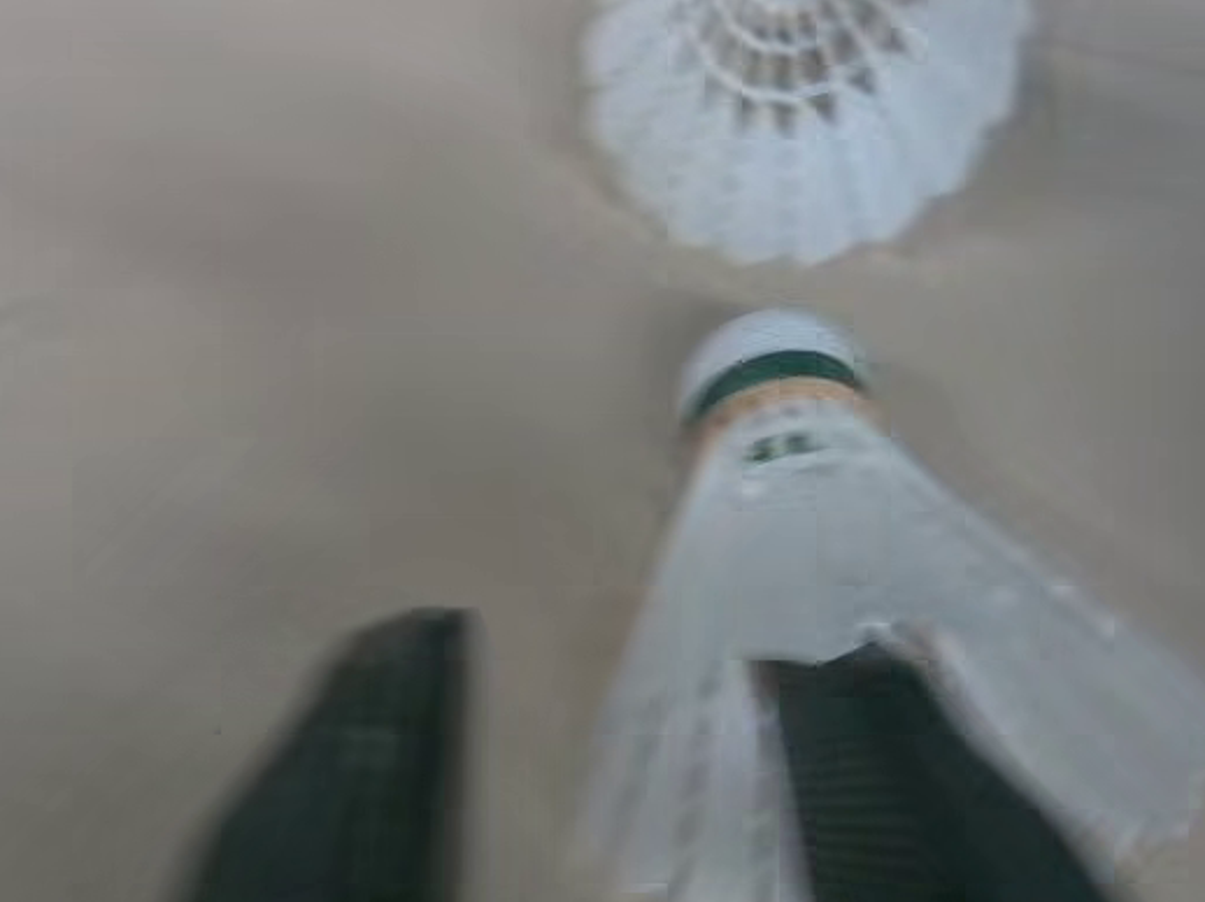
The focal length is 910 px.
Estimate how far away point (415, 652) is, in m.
0.080
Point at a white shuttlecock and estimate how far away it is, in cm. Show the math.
Pixel: (785, 124)
Opposite edges: (592, 126), (992, 126)
Apparent size = 992 - 592 = 400 px
Actual size: about 7.8 cm
Depth = focal length * actual size / apparent size = 910 * 7.8 / 400 = 17.7 cm
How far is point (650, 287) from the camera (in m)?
0.180
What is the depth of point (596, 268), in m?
0.182
